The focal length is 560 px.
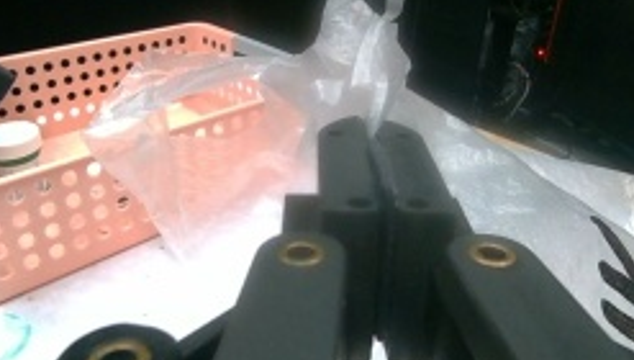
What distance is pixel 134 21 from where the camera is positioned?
128.5 centimetres

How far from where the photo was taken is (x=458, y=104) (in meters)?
1.718

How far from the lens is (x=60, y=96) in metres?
0.500

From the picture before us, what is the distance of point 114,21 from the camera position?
1.241m

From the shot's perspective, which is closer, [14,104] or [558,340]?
[558,340]

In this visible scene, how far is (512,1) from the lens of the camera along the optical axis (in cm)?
182.9

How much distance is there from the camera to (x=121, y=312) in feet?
1.076

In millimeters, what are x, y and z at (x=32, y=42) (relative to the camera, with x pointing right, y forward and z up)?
(-576, 1113, 278)

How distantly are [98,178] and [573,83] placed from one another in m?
1.858

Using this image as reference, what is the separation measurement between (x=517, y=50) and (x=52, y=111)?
1.712 m

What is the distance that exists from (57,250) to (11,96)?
0.663ft

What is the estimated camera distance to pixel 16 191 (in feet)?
0.998

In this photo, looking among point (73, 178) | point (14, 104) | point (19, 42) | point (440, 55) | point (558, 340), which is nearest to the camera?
point (558, 340)

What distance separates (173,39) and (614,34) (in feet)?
5.222

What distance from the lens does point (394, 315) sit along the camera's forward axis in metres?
0.083

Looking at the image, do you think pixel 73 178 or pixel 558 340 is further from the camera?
pixel 73 178

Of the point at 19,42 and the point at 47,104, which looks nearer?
the point at 47,104

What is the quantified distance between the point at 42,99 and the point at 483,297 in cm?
50.7

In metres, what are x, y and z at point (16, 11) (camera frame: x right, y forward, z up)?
(-0.584, 1.066, 0.327)

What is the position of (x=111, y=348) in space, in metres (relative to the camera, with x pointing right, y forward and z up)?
(-0.021, 0.058, -0.017)

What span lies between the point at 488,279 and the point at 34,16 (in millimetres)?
1231

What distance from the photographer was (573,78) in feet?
6.113

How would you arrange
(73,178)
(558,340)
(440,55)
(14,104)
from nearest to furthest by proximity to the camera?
(558,340)
(73,178)
(14,104)
(440,55)
